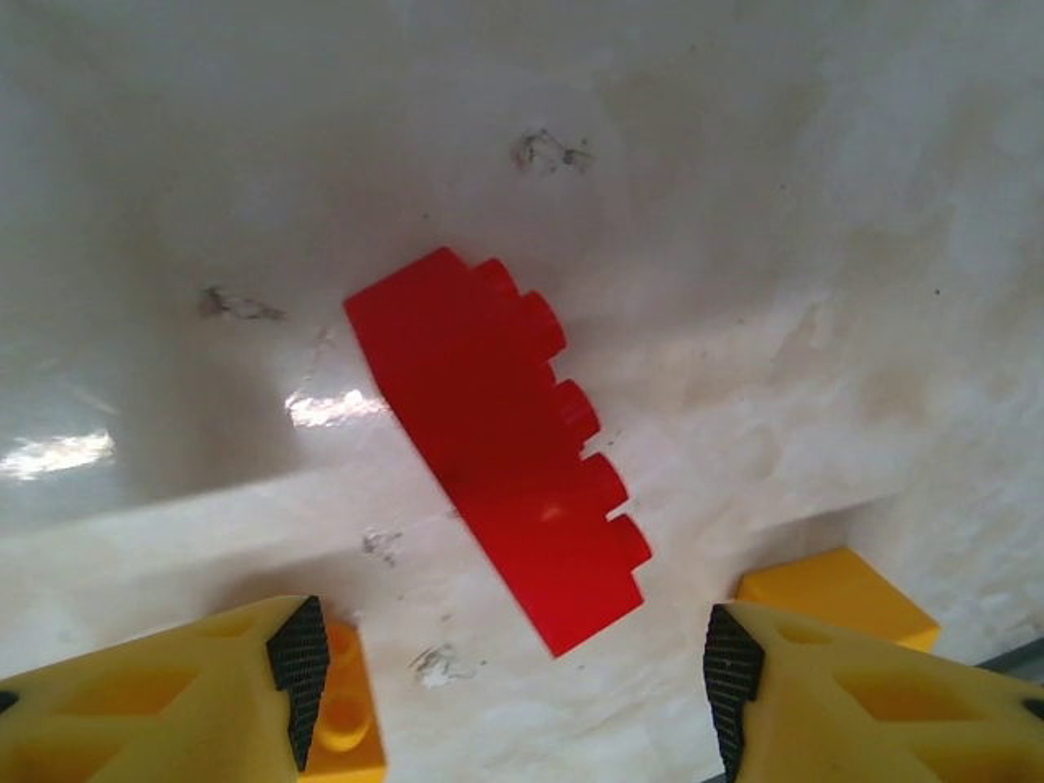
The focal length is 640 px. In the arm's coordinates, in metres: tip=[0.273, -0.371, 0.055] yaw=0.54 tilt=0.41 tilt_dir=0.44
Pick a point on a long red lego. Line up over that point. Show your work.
Long red lego: at (499, 447)
Going straight down, the gripper lands at: (500, 601)
Error right in the picture ≈ -0.001 m
Error up in the picture ≈ 0.028 m
Picture right, in the arm's axes = (cos(yaw), sin(yaw)) = (cos(0.54), sin(0.54)) = (0.858, 0.514)
Picture up, in the arm's axes = (-sin(yaw), cos(yaw)) = (-0.514, 0.858)
Move = error right * picture right + error up * picture up = -0.001 * (0.858, 0.514) + 0.028 * (-0.514, 0.858) = (-0.015, 0.024) m
Target = tip + move = (0.273, -0.371) + (-0.015, 0.024) = (0.258, -0.347) m
Distance to move = sqrt((-0.015)^2 + 0.024^2) = 0.028 m
Lined up before moving (within 0.02 m)? 0.028 >= 0.02, so no
